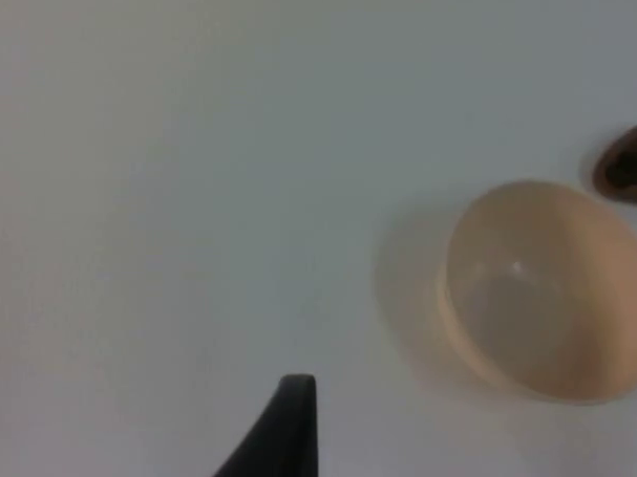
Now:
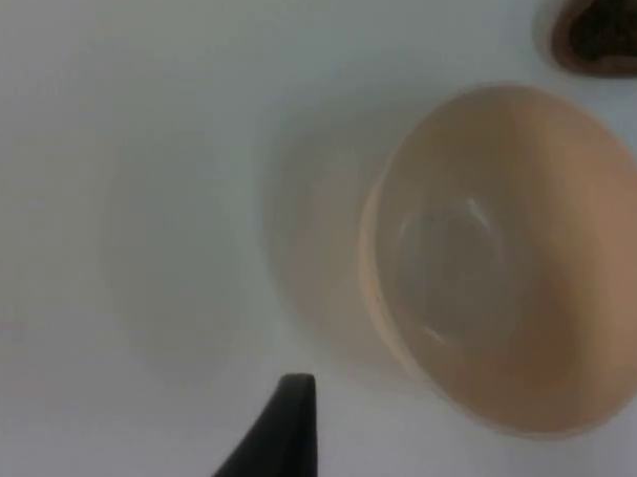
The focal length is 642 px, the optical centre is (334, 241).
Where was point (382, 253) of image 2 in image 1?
[454, 294]
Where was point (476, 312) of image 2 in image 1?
[525, 347]
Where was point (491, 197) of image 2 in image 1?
[539, 269]
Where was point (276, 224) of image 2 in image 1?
[382, 264]
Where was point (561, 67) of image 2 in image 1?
[598, 191]
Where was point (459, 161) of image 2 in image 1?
[514, 241]
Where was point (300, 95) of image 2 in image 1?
[405, 189]
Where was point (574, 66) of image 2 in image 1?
[608, 192]
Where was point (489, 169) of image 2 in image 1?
[537, 248]
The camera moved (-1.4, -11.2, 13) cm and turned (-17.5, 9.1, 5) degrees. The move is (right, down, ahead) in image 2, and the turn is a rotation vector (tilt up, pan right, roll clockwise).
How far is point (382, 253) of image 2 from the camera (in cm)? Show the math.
Match in image 1: (454, 294)
Lens distortion: small
With the camera's turn undone = (454, 294) rotated by (17.5, -9.1, -5) degrees = (347, 90)
Disparity in y = 90 − 253 = -163 px
Pixels from centre = 90 − 241 = -151 px
Depth = (focal length × move down − pixels from centre × move ahead) / disparity = (642 × (-11.2) − (-151) × 13) / (-163) = (-7190.4 − (-1963)) / (-163) = -5227.4 / (-163) = 32.1 cm
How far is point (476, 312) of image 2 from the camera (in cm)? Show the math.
Match in image 1: (525, 347)
Lens distortion: small
With the camera's turn undone = (525, 347) rotated by (17.5, -9.1, -5) degrees = (417, 137)
Disparity in y = 137 − 312 = -175 px
Pixels from centre = 137 − 241 = -104 px
Depth = (focal length × move down − pixels from centre × move ahead) / disparity = (642 × (-11.2) − (-104) × 13) / (-175) = (-7190.4 − (-1352)) / (-175) = -5838.4 / (-175) = 33.4 cm
